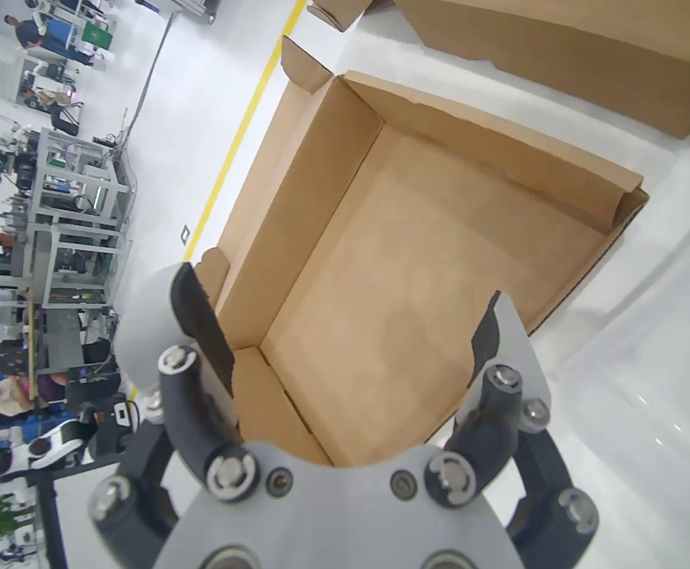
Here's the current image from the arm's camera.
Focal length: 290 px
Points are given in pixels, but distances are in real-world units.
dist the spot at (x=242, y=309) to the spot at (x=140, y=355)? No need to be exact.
Just about 253 mm.

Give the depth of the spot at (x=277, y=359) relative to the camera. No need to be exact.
About 341 mm.

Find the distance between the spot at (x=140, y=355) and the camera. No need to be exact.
That's 78 mm.

